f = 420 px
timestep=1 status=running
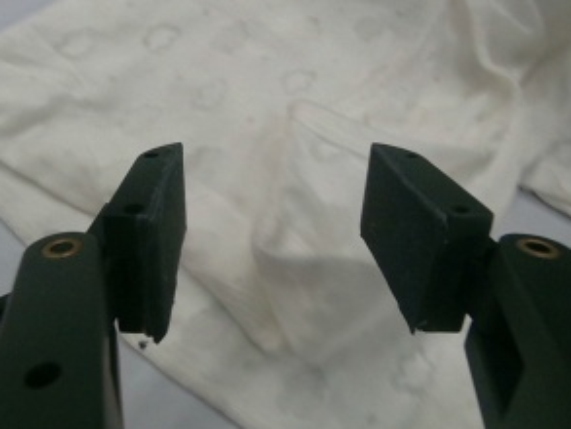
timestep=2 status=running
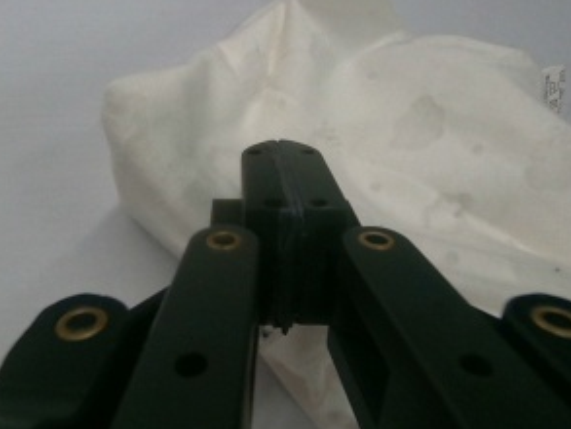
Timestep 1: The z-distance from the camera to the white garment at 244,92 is 20.0 cm.
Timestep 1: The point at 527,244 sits 8.2 cm from the camera.
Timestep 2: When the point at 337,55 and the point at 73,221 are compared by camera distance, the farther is the point at 337,55.
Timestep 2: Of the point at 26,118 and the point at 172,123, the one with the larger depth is the point at 26,118.
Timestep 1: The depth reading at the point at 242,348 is 14.7 cm.
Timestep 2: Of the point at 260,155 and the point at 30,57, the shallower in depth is the point at 260,155.
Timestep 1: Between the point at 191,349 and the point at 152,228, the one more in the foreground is the point at 152,228.
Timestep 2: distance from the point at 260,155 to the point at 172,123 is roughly 2.3 cm
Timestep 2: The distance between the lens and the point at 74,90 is 13.7 cm.
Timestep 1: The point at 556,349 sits 6.0 cm from the camera.
